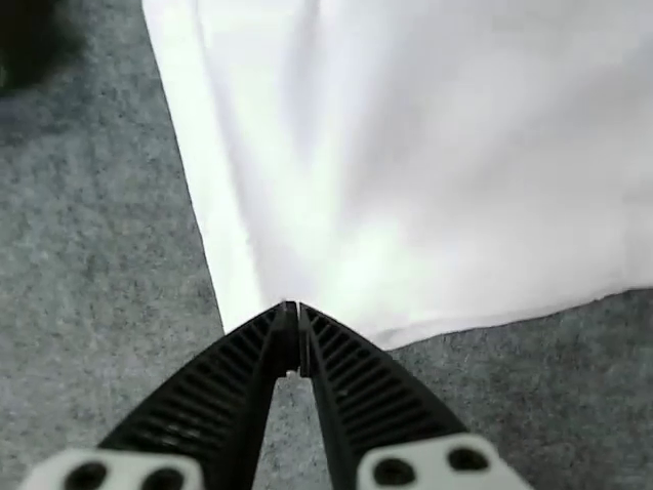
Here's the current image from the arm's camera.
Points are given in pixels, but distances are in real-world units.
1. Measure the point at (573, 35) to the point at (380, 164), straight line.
They're about 7.8 centimeters apart.
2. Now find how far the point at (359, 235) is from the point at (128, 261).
About 9.1 centimeters.
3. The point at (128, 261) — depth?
Close to 18.1 centimeters.
